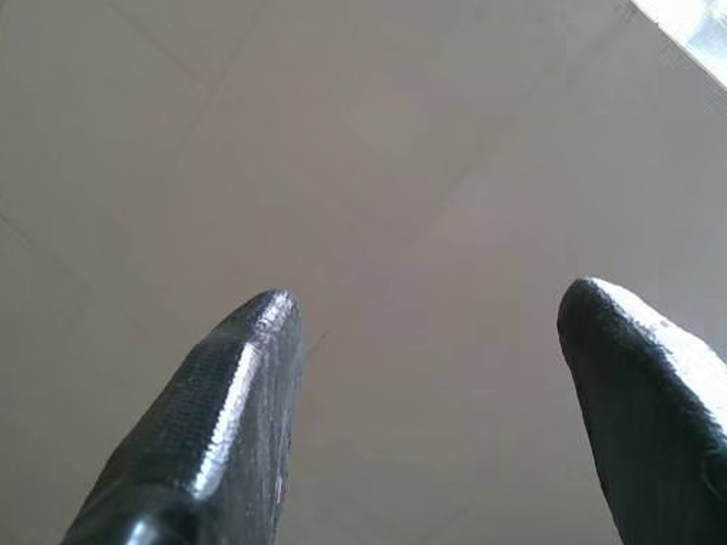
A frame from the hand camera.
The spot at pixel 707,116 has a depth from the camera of 37 centimeters.
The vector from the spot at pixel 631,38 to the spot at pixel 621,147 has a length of 7 centimeters.
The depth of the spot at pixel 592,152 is 40 centimeters.
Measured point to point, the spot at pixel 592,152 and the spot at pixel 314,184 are 21 centimeters apart.
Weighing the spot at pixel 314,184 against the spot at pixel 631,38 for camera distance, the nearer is the spot at pixel 631,38.
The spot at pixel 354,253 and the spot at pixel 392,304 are 5 centimeters apart.
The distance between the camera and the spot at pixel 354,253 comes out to 49 centimeters.
